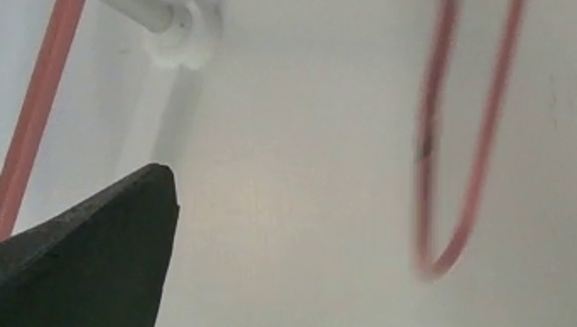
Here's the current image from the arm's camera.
The spot at (x=441, y=268): less than 30 centimetres from camera?
Answer: No
Seen from the camera, which is farther off, the spot at (x=503, y=127) or the spot at (x=188, y=284)?
Answer: It would be the spot at (x=188, y=284).
If I'm looking through this camera, how far away is the spot at (x=221, y=44)?
Answer: It's 58.5 centimetres away.
From the camera, how far is the spot at (x=204, y=284)?
Answer: Close to 55.0 centimetres.
I want to know how far the spot at (x=447, y=68) is from the camera.
Answer: The camera is 49.3 centimetres from the spot at (x=447, y=68).
